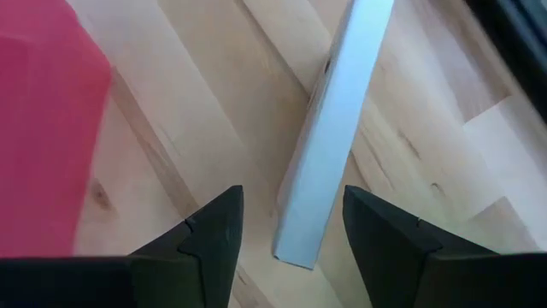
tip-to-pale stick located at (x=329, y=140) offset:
Right by 9 mm, up by 27 mm and back by 6 mm
